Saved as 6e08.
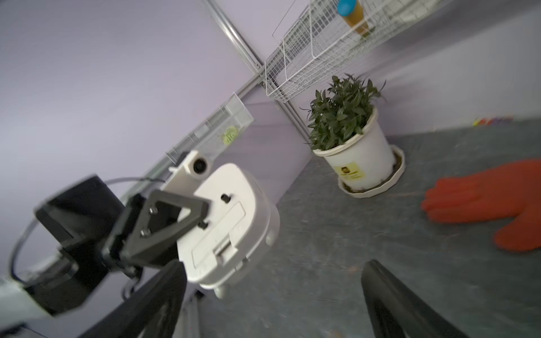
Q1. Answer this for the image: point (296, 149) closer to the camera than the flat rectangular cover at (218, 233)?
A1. No

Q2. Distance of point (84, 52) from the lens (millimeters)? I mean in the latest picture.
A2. Roughly 560 mm from the viewpoint.

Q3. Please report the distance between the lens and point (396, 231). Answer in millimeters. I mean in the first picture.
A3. Point (396, 231) sits about 348 mm away.

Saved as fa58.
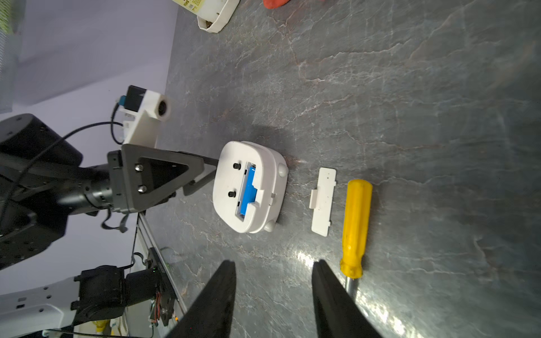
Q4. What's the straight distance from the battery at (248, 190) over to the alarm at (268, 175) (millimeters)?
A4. Looks like 26 mm.

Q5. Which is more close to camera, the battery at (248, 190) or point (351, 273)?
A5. It's point (351, 273).

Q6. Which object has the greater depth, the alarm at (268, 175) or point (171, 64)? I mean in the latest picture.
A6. I think point (171, 64).

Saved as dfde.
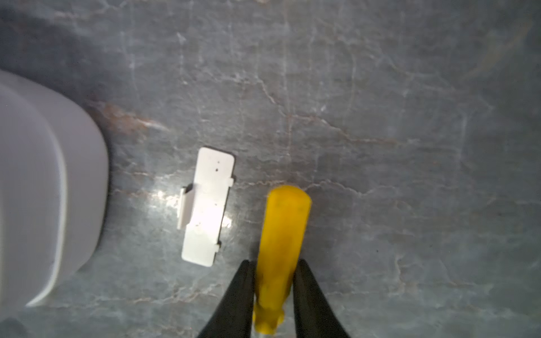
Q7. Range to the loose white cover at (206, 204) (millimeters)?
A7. Maybe 93 mm.

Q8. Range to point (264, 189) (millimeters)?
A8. Approximately 91 mm.

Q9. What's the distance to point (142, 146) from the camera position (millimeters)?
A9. I'd estimate 90 mm.

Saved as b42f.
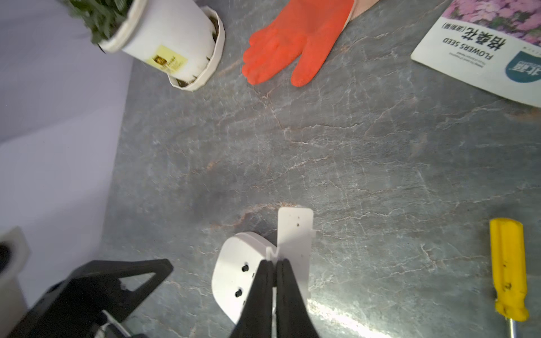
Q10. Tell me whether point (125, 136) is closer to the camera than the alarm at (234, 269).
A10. No

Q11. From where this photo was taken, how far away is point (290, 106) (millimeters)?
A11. Depth: 277 mm.

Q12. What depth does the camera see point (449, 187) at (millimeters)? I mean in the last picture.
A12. Point (449, 187) sits about 178 mm away.

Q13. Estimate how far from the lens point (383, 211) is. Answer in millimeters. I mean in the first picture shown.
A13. Estimated at 395 mm.

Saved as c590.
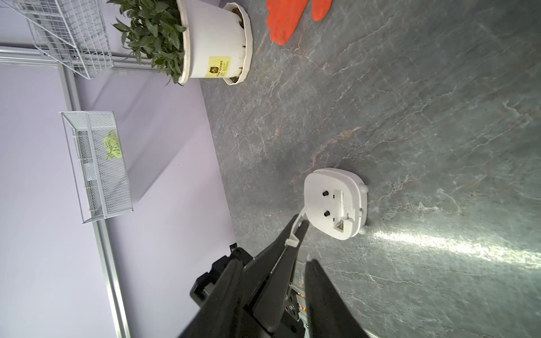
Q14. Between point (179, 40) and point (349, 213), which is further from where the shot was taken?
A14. That's point (179, 40).

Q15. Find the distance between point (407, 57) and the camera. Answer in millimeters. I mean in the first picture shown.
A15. 426 mm or so.

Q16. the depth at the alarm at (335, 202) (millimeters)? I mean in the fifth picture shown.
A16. I'd estimate 269 mm.

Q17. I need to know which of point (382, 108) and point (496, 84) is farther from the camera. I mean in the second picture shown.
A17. Point (382, 108), by depth.

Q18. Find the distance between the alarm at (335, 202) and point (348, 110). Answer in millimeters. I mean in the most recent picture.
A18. That's roughly 123 mm.

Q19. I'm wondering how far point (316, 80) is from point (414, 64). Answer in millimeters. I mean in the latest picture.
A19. Around 133 mm.

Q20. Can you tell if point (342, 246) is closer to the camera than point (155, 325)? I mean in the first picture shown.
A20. No

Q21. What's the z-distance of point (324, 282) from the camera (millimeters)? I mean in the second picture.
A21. 78 mm.

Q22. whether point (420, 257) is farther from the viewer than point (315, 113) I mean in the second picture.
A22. No

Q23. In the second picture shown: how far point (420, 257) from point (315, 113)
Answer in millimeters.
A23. Approximately 137 mm.

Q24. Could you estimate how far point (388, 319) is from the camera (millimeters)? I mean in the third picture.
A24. I'd estimate 101 mm.

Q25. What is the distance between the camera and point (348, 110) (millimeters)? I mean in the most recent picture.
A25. 270 mm.

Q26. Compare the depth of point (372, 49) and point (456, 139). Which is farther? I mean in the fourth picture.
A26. Point (372, 49) is more distant.

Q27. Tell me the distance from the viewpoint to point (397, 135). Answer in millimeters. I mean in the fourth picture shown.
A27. Depth: 205 mm.

